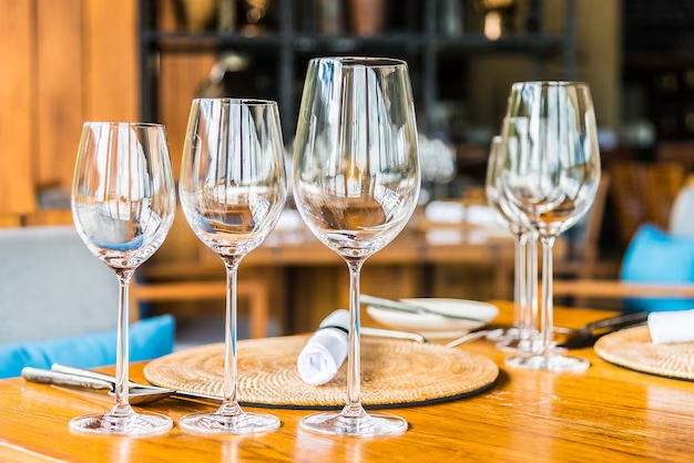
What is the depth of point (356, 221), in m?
1.118
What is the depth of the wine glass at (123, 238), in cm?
115.3
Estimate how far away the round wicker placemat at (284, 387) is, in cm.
129.6
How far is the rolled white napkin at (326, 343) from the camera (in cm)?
127.9
